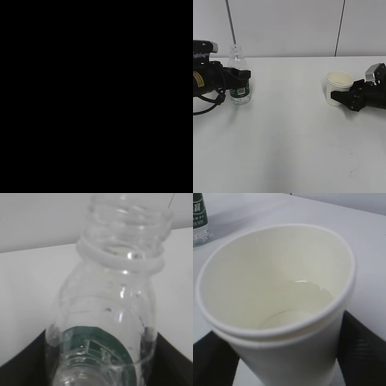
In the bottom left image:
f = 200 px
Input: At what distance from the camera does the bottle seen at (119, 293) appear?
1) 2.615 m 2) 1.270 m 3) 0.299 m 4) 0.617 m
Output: 3
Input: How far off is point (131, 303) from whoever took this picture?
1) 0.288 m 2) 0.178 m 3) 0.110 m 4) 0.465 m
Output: 1
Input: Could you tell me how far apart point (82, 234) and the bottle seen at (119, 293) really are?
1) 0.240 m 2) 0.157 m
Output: 2
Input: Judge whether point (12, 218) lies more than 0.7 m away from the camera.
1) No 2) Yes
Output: 1
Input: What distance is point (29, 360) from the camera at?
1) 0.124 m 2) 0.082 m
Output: 2
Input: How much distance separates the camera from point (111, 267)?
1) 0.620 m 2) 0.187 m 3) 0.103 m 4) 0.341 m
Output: 4
